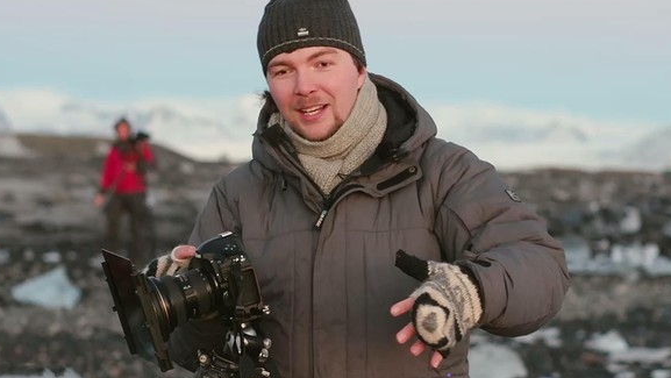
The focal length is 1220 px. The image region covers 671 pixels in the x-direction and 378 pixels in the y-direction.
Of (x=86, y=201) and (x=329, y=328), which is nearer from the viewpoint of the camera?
(x=329, y=328)

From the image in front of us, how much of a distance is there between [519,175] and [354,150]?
19451 mm

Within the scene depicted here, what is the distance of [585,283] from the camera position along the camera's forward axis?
1352cm

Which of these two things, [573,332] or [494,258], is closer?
[494,258]

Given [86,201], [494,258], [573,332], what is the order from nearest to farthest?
[494,258]
[573,332]
[86,201]

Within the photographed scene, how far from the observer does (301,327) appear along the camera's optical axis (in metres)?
2.93

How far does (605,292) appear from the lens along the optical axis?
12819mm

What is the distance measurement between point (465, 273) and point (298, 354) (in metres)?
0.53

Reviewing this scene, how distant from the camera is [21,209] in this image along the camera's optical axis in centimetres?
1746

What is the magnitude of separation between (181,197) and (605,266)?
6.50m

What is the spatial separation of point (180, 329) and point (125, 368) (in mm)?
6287

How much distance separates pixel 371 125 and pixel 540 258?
543 millimetres

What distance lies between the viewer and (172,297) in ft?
9.17

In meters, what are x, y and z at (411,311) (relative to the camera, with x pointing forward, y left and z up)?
(2.51, -0.16, -0.25)

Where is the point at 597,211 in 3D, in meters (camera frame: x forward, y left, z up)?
(17.04, -3.67, -0.31)

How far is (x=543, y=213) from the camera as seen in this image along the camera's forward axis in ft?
55.9

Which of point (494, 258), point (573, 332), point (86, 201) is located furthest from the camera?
point (86, 201)

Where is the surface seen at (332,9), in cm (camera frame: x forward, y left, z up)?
(313, 1, 46)

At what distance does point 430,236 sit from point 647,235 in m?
13.7

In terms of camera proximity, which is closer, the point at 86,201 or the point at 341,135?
the point at 341,135

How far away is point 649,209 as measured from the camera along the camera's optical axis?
1746 cm

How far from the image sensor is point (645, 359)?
369 inches

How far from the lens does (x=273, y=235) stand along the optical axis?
303cm
